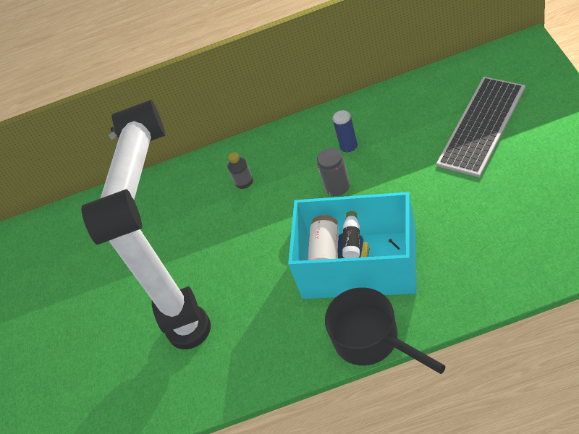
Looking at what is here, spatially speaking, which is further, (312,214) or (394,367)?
(394,367)

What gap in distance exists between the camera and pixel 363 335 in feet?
6.907

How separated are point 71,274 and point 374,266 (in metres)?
0.928

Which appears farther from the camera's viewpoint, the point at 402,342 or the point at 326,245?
the point at 326,245

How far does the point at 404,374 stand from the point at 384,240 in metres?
0.706

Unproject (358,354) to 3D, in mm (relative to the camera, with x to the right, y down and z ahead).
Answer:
(166, 331, 2012)

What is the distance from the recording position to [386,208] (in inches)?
85.87

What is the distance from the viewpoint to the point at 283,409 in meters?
2.806

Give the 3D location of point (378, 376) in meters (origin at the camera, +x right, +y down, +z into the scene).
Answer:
(0.297, 0.534, 2.800)

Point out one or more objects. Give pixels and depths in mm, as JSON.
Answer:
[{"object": "jar", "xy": [333, 171], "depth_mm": 2299}, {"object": "can", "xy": [344, 131], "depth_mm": 2399}]

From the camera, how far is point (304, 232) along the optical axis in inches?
88.64

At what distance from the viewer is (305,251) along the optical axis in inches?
88.73

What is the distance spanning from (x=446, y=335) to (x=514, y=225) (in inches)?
14.46

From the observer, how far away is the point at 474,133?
239.4 cm

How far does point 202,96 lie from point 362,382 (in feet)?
3.575

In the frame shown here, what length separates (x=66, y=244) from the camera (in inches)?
98.84

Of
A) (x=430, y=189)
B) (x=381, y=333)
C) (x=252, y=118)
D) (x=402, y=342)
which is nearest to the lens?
(x=402, y=342)

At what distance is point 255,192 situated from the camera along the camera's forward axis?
2.468 metres
